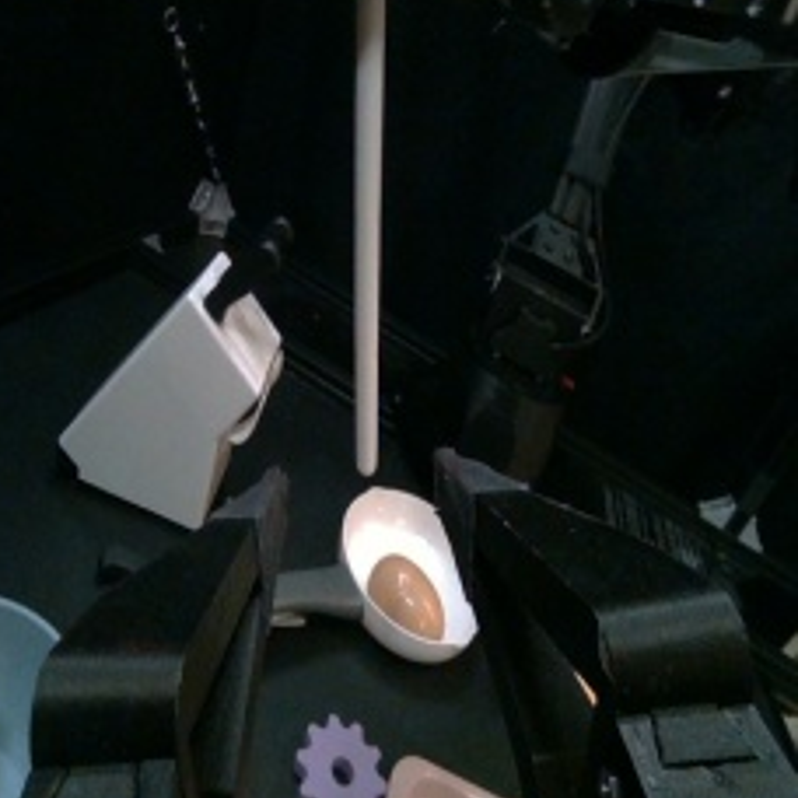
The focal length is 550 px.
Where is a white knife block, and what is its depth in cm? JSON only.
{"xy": [173, 386], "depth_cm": 38.2}
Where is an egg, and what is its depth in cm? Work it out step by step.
Pixel: (400, 579)
Opposite edges: (392, 619), (429, 582)
Size in the image = √((429 - 392)² + (619 - 582)²) = 52 px
Actual size ≈ 3.7 cm
Depth = focal length · actual size / size in the image = 550 · 3.7 / 52 = 39.1 cm
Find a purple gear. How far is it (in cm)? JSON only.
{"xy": [341, 775], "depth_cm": 33.0}
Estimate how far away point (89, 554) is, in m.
0.374
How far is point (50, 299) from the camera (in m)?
0.548
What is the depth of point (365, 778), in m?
0.326
